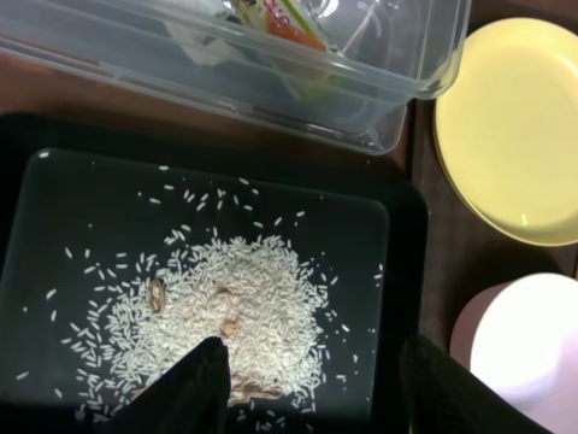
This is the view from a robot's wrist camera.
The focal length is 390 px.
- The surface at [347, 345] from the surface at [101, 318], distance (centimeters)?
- 16.3 centimetres
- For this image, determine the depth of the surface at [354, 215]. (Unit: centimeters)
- 28.7 centimetres
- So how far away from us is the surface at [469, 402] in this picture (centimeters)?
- 6.1 centimetres
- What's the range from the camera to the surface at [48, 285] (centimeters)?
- 25.0 centimetres
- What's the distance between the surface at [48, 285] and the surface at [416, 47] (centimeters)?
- 29.2 centimetres
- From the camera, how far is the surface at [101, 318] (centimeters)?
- 25.2 centimetres
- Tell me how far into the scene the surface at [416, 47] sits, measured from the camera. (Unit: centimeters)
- 27.5 centimetres
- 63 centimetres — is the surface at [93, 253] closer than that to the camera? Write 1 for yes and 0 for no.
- 1
